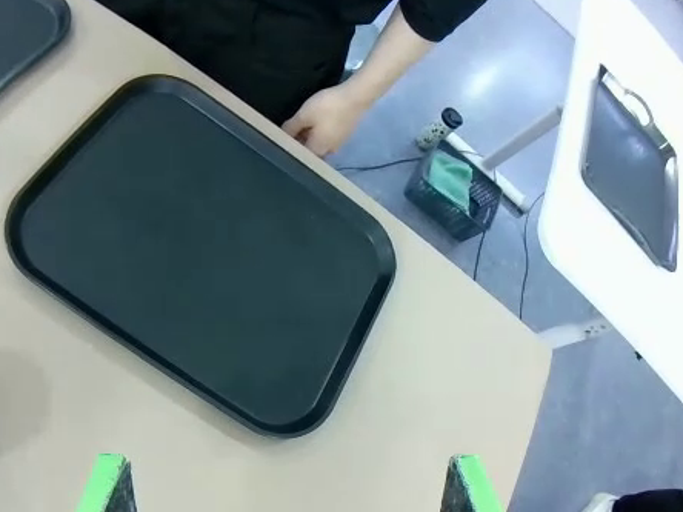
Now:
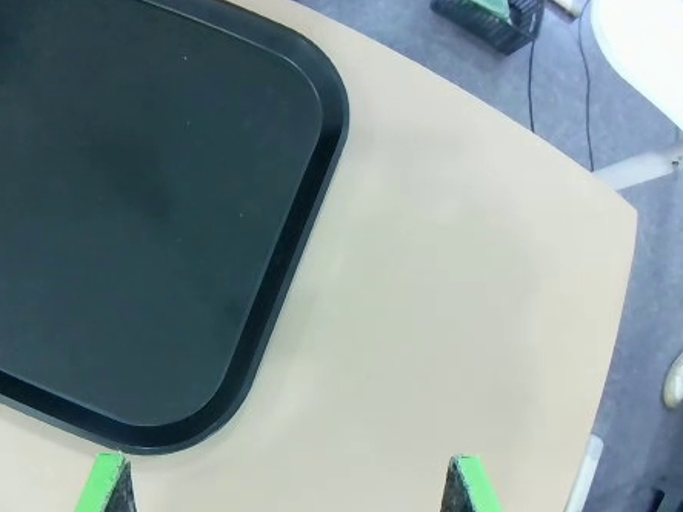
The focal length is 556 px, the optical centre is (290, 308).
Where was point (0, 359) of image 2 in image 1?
[186, 366]
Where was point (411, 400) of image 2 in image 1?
[412, 439]
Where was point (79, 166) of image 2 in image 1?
[248, 264]
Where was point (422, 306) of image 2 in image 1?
[422, 385]
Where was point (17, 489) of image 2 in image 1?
[177, 452]
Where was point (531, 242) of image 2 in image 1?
[485, 359]
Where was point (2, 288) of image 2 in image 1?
[194, 323]
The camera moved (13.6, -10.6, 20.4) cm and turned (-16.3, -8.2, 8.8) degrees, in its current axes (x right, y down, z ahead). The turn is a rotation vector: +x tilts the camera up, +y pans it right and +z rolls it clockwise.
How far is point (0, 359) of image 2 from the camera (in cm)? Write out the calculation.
Match in image 1: (186, 366)
Lens distortion: too large to triangulate
Estimated depth ≈ 27.8 cm
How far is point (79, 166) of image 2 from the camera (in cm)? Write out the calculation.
Match in image 1: (248, 264)
Lens distortion: too large to triangulate
Estimated depth ≈ 29.4 cm
